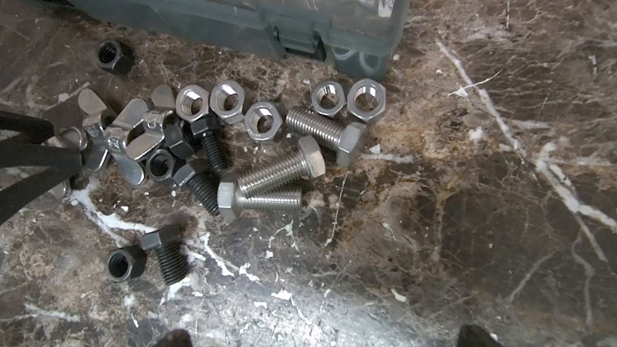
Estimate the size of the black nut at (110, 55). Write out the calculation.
Physical span ≈ 2.5 cm
Edge pixels: (98, 51), (133, 63)
Span in pixels = √((133 − 98)² + (63 − 51)²) = 37 px
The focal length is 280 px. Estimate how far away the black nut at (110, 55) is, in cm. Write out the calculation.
Depth = focal length × physical span / span in pixels = 280 × 2.5 / 37 = 18.9 cm
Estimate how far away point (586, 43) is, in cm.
17.1
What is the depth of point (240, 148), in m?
0.194
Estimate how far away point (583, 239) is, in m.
0.162
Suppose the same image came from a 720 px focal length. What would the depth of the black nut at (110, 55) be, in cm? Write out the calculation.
Depth = focal length × physical span / span in pixels = 720 × 2.5 / 37 = 48.6 cm
